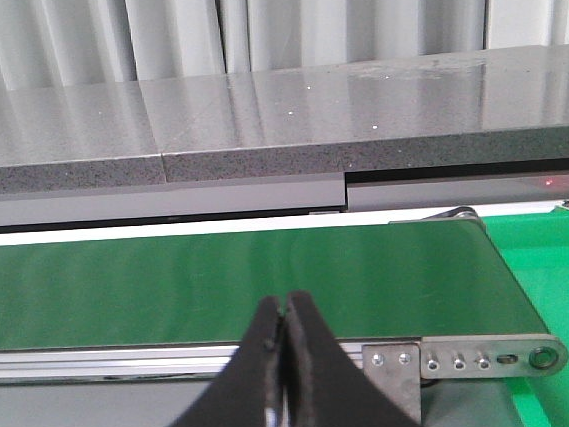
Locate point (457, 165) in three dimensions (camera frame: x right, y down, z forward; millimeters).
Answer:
(208, -58, 595)

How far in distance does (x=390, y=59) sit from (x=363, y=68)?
0.17 metres

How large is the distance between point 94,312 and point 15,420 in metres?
0.10

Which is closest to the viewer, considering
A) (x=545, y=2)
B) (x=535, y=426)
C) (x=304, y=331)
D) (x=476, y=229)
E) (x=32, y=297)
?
(x=304, y=331)

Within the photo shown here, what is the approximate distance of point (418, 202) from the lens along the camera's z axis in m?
0.62

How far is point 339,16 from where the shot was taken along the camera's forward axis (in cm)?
111.4

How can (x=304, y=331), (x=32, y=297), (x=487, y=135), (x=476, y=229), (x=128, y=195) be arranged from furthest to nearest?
(x=128, y=195) → (x=487, y=135) → (x=476, y=229) → (x=32, y=297) → (x=304, y=331)

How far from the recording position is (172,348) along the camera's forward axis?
1.029 ft

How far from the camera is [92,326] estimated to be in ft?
1.11

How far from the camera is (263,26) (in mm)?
1137

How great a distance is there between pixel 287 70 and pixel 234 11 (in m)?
0.18

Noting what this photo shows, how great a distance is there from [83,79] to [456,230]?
1103 mm

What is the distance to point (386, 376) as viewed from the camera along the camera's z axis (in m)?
0.30

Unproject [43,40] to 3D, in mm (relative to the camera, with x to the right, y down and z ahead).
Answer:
(-600, -431, 1218)

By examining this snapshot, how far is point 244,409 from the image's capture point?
2.77 inches

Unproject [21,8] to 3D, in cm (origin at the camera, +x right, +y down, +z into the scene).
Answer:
(-64.0, -49.9, 118.8)

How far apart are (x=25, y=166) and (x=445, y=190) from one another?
523 millimetres

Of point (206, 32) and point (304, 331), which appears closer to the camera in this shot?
point (304, 331)

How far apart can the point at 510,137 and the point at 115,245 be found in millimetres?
439

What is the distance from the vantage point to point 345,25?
3.660 feet

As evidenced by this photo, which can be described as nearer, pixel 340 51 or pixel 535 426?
pixel 535 426

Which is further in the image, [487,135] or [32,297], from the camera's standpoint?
[487,135]

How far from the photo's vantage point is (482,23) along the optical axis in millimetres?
1116
